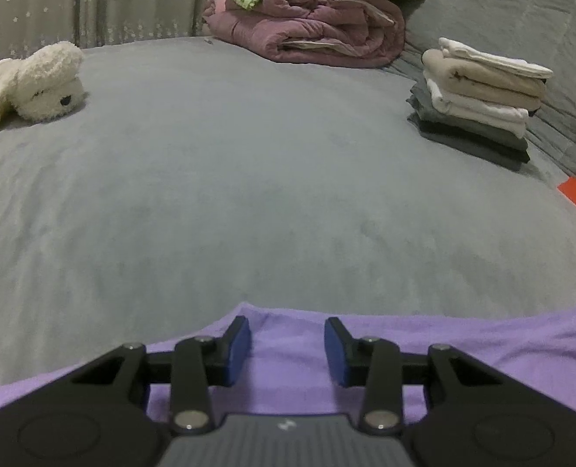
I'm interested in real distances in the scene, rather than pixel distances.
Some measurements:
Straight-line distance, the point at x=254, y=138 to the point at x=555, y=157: 0.686 m.
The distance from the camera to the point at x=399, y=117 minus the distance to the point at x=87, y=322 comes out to 0.392 m.
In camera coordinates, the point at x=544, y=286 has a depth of 0.229 m.
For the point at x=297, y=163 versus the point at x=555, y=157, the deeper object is the point at x=555, y=157.
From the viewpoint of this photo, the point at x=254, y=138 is 0.356 m away.
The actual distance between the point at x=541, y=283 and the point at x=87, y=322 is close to 0.353 m.
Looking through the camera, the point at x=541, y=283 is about 0.232 m away.
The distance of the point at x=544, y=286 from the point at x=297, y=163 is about 0.272 m.
